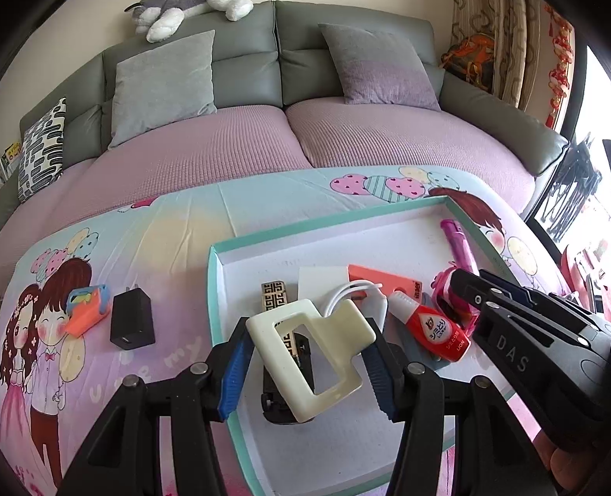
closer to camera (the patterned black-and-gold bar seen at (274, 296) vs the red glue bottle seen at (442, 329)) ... red glue bottle
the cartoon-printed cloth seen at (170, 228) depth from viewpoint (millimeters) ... 273
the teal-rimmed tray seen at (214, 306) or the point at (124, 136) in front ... teal-rimmed tray seen at (214, 306)
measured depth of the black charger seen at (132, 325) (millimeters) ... 163
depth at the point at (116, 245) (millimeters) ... 256
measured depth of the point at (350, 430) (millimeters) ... 133
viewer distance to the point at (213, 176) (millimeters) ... 382
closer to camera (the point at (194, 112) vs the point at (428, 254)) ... point at (428, 254)
